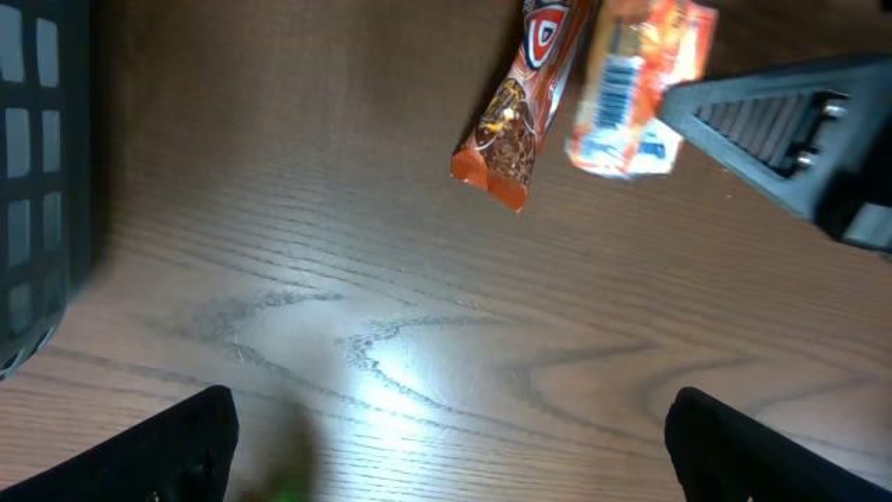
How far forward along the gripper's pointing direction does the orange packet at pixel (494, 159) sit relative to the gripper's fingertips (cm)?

17.9 centimetres

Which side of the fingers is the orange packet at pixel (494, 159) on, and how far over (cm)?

Right by 2.5 centimetres

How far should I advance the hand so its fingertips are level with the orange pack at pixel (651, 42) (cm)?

18.2 centimetres

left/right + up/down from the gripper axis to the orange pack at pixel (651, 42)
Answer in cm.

Right by 10.3 centimetres / up by 6.7 centimetres

